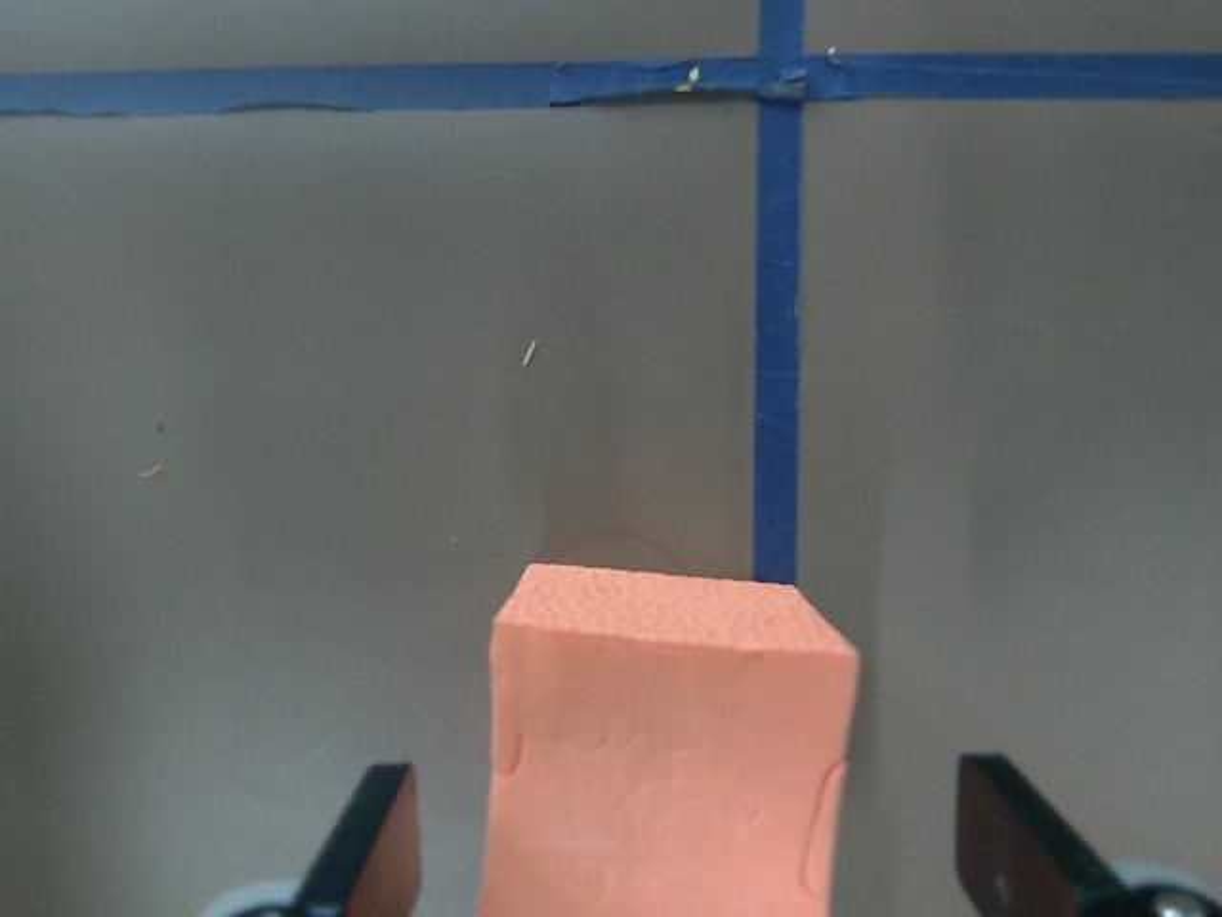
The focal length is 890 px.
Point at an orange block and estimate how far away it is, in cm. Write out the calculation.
Pixel: (673, 711)
Edges: (493, 740), (845, 753)
Apparent span = sqrt((845 - 493)^2 + (753 - 740)^2) = 352 px
Real span ≈ 5.7 cm
Distance from the camera = focal length * real span / apparent span = 890 * 5.7 / 352 = 14.4 cm
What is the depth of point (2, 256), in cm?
19.8
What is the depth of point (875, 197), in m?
0.20
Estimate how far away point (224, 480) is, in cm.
20.0
